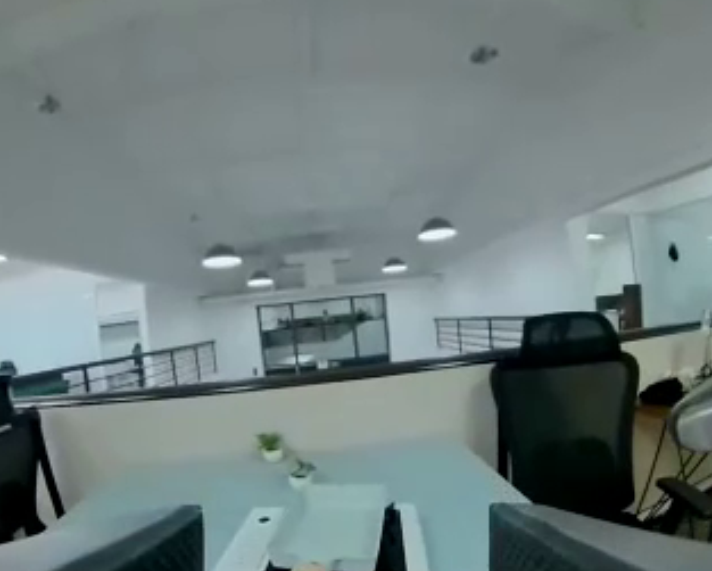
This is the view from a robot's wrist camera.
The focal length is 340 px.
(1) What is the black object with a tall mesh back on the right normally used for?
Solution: Sitting at a desk
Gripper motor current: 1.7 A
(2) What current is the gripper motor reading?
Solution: 1.7 A
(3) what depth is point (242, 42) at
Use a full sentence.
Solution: Relative to the camera, point (242, 42) sits at a depth of 9 ft.
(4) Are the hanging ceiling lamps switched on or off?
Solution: The hanging lamps are switched on.
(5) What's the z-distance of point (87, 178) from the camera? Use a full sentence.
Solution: The distance between the camera and point (87, 178) comes out to 11 ft.
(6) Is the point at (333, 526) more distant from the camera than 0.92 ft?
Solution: yes
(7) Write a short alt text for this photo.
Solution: Office desk with small potted plants and a black mesh chair
